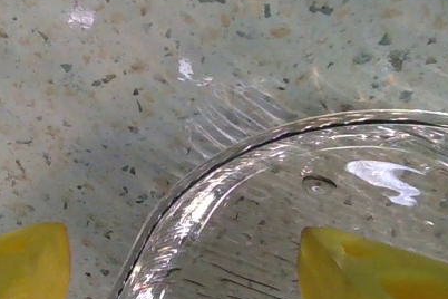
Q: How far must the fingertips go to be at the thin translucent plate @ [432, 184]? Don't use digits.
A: Seven centimetres
